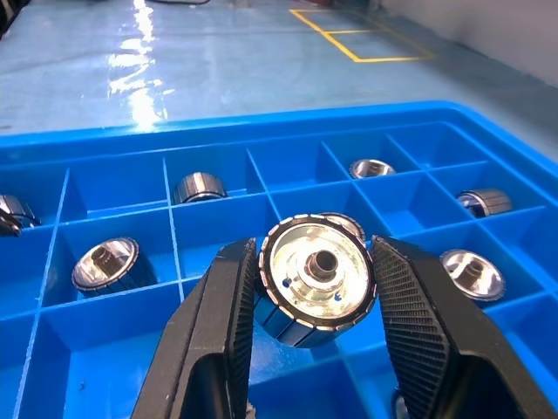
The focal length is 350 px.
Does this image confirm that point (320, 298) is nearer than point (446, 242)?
Yes

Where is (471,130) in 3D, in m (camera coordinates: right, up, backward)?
(0.139, 0.055, -0.242)

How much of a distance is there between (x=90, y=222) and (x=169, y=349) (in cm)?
13.6

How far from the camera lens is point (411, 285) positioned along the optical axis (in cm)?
7.5

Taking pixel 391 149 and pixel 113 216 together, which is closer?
pixel 113 216

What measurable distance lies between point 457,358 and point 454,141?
9.04 inches

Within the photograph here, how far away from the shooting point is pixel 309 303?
8.8cm

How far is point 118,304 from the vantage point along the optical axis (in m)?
0.148

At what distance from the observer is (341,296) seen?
0.300 feet

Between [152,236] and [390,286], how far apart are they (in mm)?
141

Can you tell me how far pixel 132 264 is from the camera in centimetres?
16.6

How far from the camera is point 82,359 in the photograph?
0.524ft

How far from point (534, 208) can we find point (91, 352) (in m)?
0.250

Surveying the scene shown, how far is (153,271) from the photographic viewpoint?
195mm

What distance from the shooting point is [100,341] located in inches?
6.40

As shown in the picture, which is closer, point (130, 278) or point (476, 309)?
point (476, 309)

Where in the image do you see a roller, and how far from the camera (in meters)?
[316, 280], 0.091 meters

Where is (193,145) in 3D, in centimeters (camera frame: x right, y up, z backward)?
(-4.9, 3.8, -20.9)
